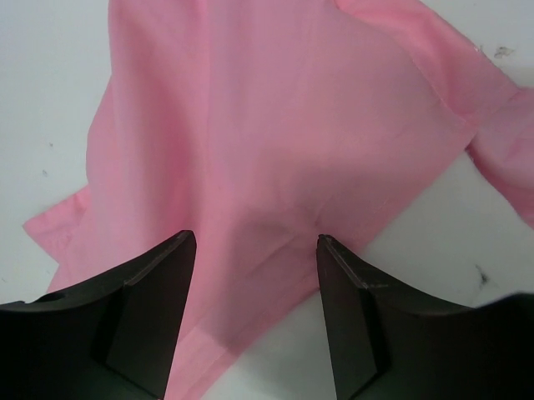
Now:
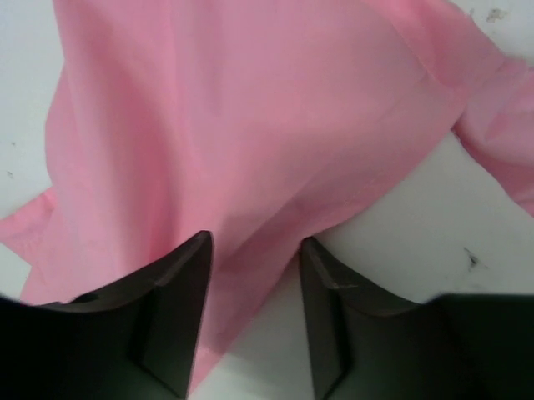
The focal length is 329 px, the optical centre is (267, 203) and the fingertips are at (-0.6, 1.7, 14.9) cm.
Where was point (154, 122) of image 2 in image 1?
[188, 133]
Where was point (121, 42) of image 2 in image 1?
[163, 61]
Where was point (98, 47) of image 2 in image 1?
[143, 65]
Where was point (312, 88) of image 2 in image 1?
[328, 110]
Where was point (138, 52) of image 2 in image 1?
[177, 71]
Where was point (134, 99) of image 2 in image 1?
[171, 111]
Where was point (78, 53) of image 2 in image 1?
[126, 69]
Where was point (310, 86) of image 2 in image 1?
[327, 108]
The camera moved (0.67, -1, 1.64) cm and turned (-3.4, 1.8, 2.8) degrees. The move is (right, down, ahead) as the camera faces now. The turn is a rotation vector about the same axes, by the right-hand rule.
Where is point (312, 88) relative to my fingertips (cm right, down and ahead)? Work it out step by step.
In image 1: (328, 110)
Lens distortion: small
Without the rotation = (328, 110) rotated by (3.4, -1.8, -2.8) degrees = (313, 86)
Shift in y = 86 − 88 = -2 px, too small to triangulate
Depth by eye ≈ 15.4 cm
Right of the camera = (x − centre x) × depth / focal length = (312 − 267) × 15.4 / 329 = 2.1 cm
Down from the camera = (y − centre y) × depth / focal length = (88 − 203) × 15.4 / 329 = -5.4 cm
From the fingertips = (right, down, depth) − fingertips = (2.1, -5.4, 15.4) − (-0.6, 1.7, 14.9) = (2.7, -7.1, 0.5) cm
Would closing now pinch that exact spot? no
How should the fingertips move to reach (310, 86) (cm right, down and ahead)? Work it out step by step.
In image 1: (327, 108)
Lens distortion: small
Without the rotation = (327, 108) rotated by (3.4, -1.8, -2.8) degrees = (312, 84)
Shift in x = 312 − 310 = 2 px, too small to triangulate
Depth by eye ≈ 15.5 cm
Right of the camera = (x − centre x) × depth / focal length = (310 − 267) × 15.5 / 329 = 2.0 cm
Down from the camera = (y − centre y) × depth / focal length = (86 − 203) × 15.5 / 329 = -5.5 cm
From the fingertips = (right, down, depth) − fingertips = (2.0, -5.5, 15.5) − (-0.6, 1.7, 14.9) = (2.6, -7.2, 0.6) cm
Would closing now pinch that exact spot? no
